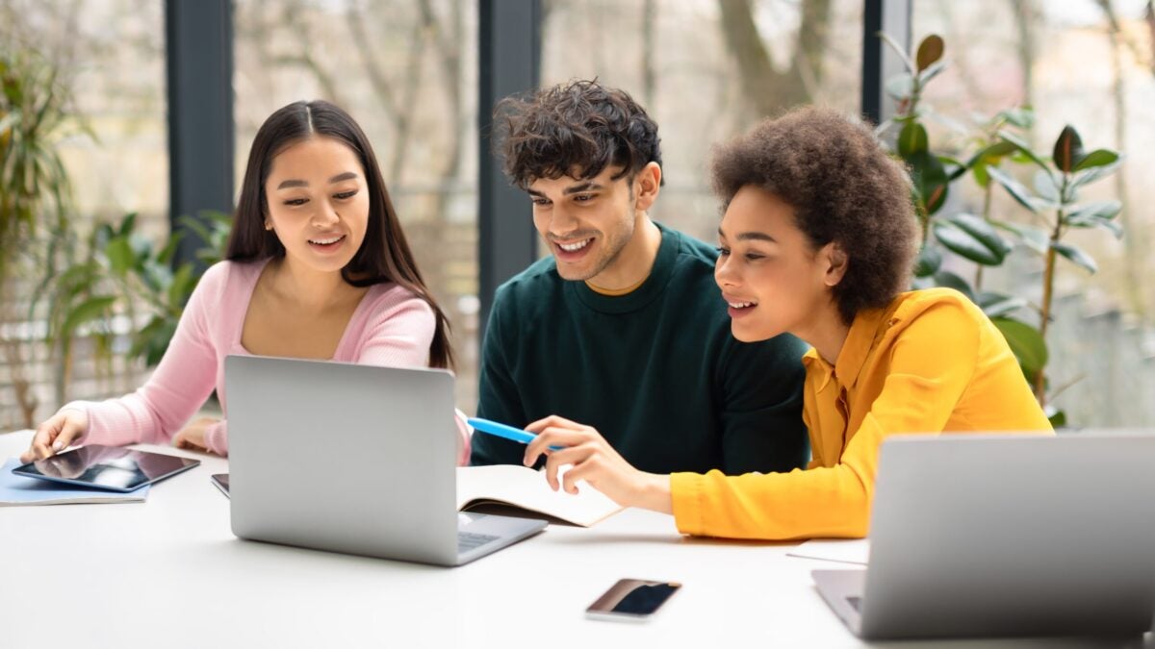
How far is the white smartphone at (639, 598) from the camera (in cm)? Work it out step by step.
Edge pixels: (585, 612), (681, 584)
True span across the line of sight ≈ 10.0 cm
Span in the image = √((681 − 585)² + (612 − 584)²) = 100 px
Focal length ≈ 1190 px
Depth = focal length × true span ÷ span in the image = 1190 × 10.0 ÷ 100 = 119.0 cm
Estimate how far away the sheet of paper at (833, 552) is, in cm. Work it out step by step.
Edge pixels: (787, 553), (869, 553)
True span across the line of sight ≈ 9.6 cm
Span in the image = 869 − 787 = 82 px
Depth = focal length × true span ÷ span in the image = 1190 × 9.6 ÷ 82 = 139.3 cm
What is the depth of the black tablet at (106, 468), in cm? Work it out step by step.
Edge pixels: (12, 471), (199, 462)
True span across the line of sight ≈ 27.6 cm
Span in the image = √((199 − 12)² + (471 − 462)²) = 187 px
Depth = focal length × true span ÷ span in the image = 1190 × 27.6 ÷ 187 = 175.6 cm
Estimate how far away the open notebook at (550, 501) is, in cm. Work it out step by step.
Edge pixels: (456, 484), (622, 507)
True span across the line of sight ≈ 22.8 cm
Span in the image = √((622 − 456)² + (507 − 484)²) = 168 px
Depth = focal length × true span ÷ span in the image = 1190 × 22.8 ÷ 168 = 161.5 cm
